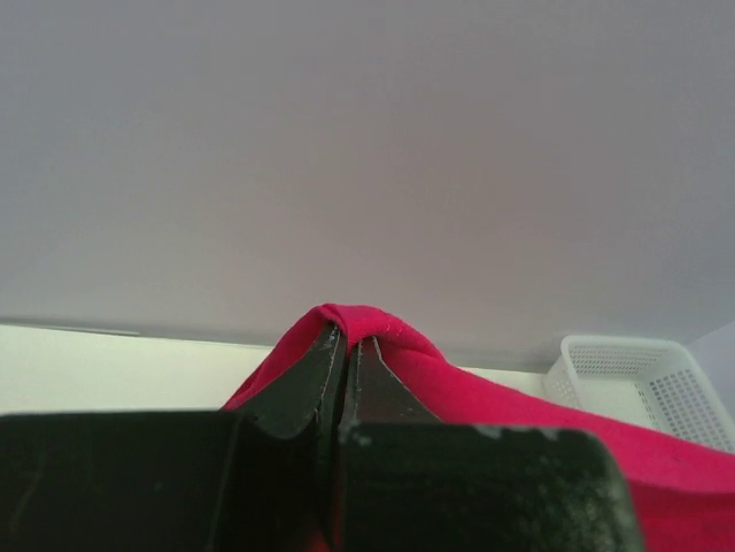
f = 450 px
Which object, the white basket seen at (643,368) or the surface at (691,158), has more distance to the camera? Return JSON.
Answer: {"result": "white basket seen at (643,368)"}
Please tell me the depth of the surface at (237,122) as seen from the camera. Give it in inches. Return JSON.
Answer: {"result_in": 13.6}
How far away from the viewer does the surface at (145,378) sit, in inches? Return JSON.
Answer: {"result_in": 22.2}
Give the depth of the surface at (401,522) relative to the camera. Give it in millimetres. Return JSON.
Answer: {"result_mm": 29}
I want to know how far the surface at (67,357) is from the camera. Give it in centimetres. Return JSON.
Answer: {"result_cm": 54.2}
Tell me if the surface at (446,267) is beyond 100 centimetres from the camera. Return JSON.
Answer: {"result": false}
